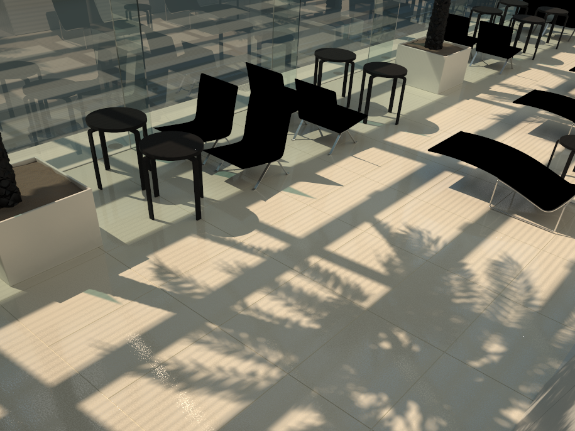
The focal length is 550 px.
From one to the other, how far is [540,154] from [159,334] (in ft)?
21.2

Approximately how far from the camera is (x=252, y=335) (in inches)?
184

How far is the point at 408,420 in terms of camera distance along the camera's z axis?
394 centimetres

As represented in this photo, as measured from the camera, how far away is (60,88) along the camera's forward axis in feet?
22.2

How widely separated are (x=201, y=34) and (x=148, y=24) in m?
0.89

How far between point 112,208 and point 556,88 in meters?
9.06

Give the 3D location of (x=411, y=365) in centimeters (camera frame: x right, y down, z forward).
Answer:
(104, 125, 445)

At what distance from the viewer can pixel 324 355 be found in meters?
4.50

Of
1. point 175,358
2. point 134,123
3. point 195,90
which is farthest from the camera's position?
point 195,90

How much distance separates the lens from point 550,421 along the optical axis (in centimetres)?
282

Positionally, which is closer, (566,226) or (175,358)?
(175,358)

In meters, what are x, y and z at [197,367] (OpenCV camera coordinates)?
(-0.74, 1.22, 4.32)

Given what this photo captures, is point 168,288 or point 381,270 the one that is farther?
point 381,270

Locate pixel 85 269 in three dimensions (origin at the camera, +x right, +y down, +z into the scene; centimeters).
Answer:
(-197, 53, 539)

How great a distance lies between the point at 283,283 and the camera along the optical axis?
17.5ft

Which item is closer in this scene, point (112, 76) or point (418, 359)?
point (418, 359)

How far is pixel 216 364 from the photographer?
14.3ft

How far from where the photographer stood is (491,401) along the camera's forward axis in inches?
163

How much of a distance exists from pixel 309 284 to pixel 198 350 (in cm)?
137

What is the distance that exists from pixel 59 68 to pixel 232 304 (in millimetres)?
3616

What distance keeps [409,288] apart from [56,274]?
11.3 ft

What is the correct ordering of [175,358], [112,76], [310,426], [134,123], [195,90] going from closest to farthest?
[310,426] < [175,358] < [134,123] < [112,76] < [195,90]

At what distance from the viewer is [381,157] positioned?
801 cm
